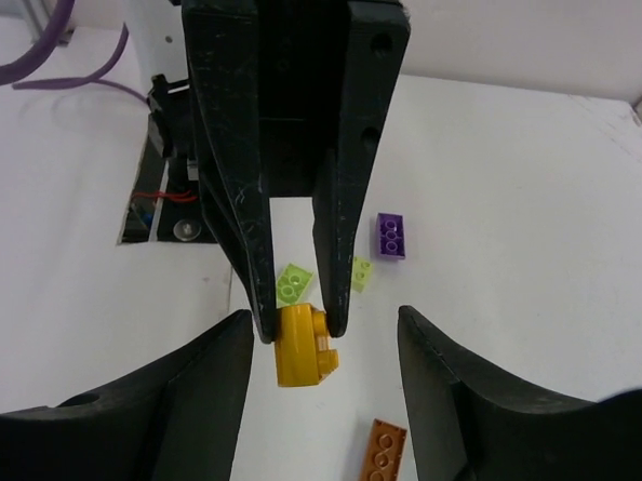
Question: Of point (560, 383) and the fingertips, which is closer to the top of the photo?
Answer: the fingertips

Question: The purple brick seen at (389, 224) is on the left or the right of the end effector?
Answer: right

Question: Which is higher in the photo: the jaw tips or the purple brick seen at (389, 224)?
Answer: the purple brick seen at (389, 224)

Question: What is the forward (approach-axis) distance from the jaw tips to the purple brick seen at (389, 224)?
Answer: 29.3 centimeters

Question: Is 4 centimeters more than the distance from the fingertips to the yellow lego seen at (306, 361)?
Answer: yes

